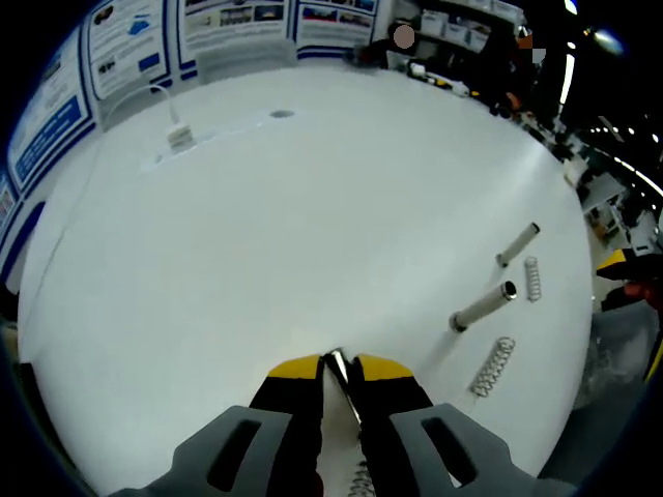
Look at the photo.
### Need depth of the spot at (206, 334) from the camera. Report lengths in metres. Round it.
0.12 metres

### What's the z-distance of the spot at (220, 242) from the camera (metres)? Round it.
0.16 metres

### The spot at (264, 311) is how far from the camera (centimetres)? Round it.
13 centimetres

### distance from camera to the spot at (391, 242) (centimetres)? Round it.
18 centimetres

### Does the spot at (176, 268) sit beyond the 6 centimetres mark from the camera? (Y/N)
Y

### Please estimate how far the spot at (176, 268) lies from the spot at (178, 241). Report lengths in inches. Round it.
1 inch

